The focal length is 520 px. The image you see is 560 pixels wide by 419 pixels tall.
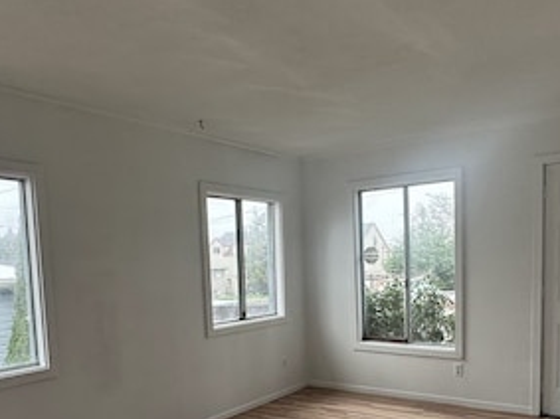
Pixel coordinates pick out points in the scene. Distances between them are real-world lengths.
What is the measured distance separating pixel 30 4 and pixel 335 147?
3107mm

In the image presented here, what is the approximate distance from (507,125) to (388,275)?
5.48 feet

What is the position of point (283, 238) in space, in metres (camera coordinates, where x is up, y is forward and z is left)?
(-0.33, 5.24, -0.06)

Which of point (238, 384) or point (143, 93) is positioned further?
point (238, 384)

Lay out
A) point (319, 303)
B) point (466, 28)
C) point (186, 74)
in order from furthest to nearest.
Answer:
point (319, 303), point (186, 74), point (466, 28)

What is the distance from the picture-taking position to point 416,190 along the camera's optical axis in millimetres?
4820

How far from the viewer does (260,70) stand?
3057mm

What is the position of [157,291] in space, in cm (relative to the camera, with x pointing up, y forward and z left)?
(-65, 397, 92)

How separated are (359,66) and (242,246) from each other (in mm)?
2321

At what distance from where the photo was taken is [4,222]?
128 inches

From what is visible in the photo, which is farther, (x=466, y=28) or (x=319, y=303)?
(x=319, y=303)

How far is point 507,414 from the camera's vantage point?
159 inches

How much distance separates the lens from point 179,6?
2361 millimetres

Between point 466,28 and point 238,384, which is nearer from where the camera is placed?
point 466,28

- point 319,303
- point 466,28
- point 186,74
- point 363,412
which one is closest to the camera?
point 466,28

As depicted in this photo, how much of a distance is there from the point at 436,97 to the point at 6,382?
321 centimetres

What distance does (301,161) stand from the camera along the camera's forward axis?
18.2 feet

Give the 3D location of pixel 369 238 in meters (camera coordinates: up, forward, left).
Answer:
(-0.32, 5.09, -0.89)

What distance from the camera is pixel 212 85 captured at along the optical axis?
130 inches

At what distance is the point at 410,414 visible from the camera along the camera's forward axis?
13.8ft

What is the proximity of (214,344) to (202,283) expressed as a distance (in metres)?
0.55

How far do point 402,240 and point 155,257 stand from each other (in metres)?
2.29

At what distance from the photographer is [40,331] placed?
3.26m
